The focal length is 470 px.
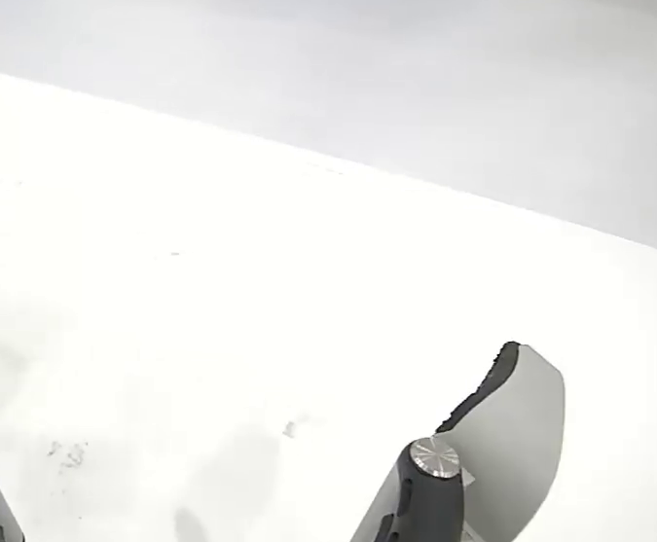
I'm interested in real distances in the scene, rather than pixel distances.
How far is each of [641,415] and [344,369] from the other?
172 mm

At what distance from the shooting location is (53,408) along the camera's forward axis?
0.260 m

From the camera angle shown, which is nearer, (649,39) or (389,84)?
(389,84)

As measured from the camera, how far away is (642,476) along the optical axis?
0.891 feet

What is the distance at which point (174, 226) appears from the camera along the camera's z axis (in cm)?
35.9

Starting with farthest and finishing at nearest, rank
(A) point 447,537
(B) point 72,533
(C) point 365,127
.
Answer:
(C) point 365,127 > (B) point 72,533 > (A) point 447,537

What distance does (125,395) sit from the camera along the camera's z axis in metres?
0.271

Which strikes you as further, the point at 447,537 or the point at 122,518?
the point at 122,518

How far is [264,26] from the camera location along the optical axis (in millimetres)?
1838

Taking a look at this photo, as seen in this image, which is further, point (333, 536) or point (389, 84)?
point (389, 84)

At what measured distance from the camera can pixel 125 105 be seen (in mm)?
449

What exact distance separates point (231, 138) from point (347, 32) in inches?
63.65

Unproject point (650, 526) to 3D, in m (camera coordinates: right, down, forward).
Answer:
(0.166, 0.131, 0.255)

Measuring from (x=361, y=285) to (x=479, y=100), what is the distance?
4.837 feet

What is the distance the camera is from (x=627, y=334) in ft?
1.072

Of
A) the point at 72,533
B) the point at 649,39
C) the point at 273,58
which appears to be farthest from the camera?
the point at 649,39

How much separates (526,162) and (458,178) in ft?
0.692

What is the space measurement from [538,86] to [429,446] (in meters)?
1.844

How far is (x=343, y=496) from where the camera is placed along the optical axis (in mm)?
250

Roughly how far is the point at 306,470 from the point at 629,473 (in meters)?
0.175

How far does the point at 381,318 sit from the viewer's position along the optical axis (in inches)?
12.65

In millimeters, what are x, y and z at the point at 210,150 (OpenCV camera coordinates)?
(-107, -111, 414)

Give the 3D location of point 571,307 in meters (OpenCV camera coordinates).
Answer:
(0.157, 0.023, 0.337)
